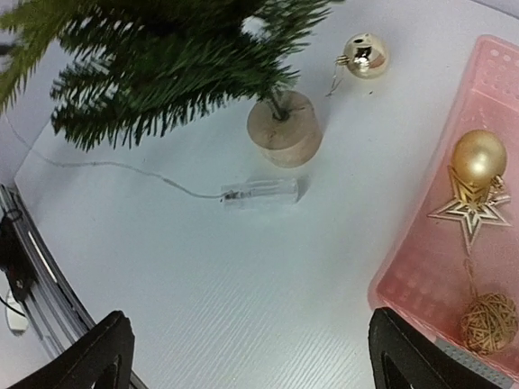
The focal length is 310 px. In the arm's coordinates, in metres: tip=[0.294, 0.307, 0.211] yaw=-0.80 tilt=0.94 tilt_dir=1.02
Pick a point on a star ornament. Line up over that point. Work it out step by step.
Star ornament: at (470, 208)
Where the gripper would land: (325, 312)
Error right in the image: about 0.161 m
Error up in the image: about 0.081 m
Image right, in the arm's axes = (cos(yaw), sin(yaw)) = (cos(-0.80), sin(-0.80)) = (0.697, -0.717)
Image up, in the arm's axes = (-sin(yaw), cos(yaw)) = (0.717, 0.697)
Move = error right * image right + error up * image up = 0.161 * (0.697, -0.717) + 0.081 * (0.717, 0.697) = (0.170, -0.059) m
Target = tip + move = (0.294, 0.307) + (0.170, -0.059) = (0.464, 0.248) m
Distance to move = sqrt(0.170^2 + (-0.059)^2) = 0.180 m
Already lined up (within 0.02 m)? 0.180 >= 0.02, so no
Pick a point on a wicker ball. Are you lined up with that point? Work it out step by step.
Wicker ball: at (488, 325)
Where the gripper would land: (325, 312)
Error right in the image: about 0.145 m
Error up in the image: about -0.033 m
Image right, in the arm's axes = (cos(yaw), sin(yaw)) = (cos(-0.80), sin(-0.80)) = (0.697, -0.717)
Image up, in the arm's axes = (-sin(yaw), cos(yaw)) = (0.717, 0.697)
Move = error right * image right + error up * image up = 0.145 * (0.697, -0.717) + (-0.033) * (0.717, 0.697) = (0.077, -0.127) m
Target = tip + move = (0.294, 0.307) + (0.077, -0.127) = (0.371, 0.180) m
Distance to move = sqrt(0.077^2 + (-0.127)^2) = 0.149 m
Lined up (within 0.02 m)? 0.149 >= 0.02, so no
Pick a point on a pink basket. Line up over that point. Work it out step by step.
Pink basket: at (420, 281)
Where the gripper would land: (325, 312)
Error right in the image: about 0.095 m
Error up in the image: about 0.019 m
Image right, in the arm's axes = (cos(yaw), sin(yaw)) = (cos(-0.80), sin(-0.80)) = (0.697, -0.717)
Image up, in the arm's axes = (-sin(yaw), cos(yaw)) = (0.717, 0.697)
Move = error right * image right + error up * image up = 0.095 * (0.697, -0.717) + 0.019 * (0.717, 0.697) = (0.080, -0.055) m
Target = tip + move = (0.294, 0.307) + (0.080, -0.055) = (0.374, 0.252) m
Distance to move = sqrt(0.080^2 + (-0.055)^2) = 0.097 m
Already lined up (within 0.02 m)? 0.097 >= 0.02, so no
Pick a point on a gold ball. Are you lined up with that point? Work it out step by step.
Gold ball: at (480, 157)
Where the gripper would land: (325, 312)
Error right in the image: about 0.169 m
Error up in the image: about 0.117 m
Image right, in the arm's axes = (cos(yaw), sin(yaw)) = (cos(-0.80), sin(-0.80)) = (0.697, -0.717)
Image up, in the arm's axes = (-sin(yaw), cos(yaw)) = (0.717, 0.697)
Move = error right * image right + error up * image up = 0.169 * (0.697, -0.717) + 0.117 * (0.717, 0.697) = (0.202, -0.040) m
Target = tip + move = (0.294, 0.307) + (0.202, -0.040) = (0.496, 0.267) m
Distance to move = sqrt(0.202^2 + (-0.040)^2) = 0.206 m
Lined up (within 0.02 m)? 0.206 >= 0.02, so no
